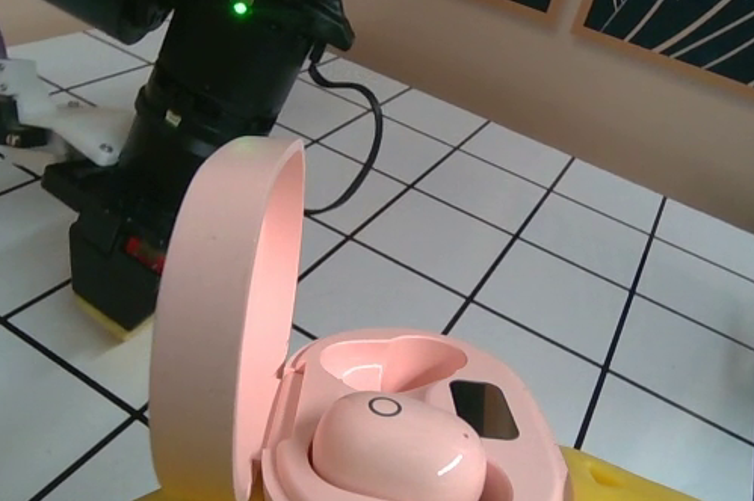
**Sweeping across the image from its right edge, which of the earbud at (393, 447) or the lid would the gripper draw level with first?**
the earbud

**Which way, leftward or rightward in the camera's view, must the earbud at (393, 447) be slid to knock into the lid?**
leftward

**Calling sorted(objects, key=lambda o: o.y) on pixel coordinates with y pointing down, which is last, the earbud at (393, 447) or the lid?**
the earbud

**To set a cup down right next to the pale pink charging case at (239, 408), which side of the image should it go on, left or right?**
left

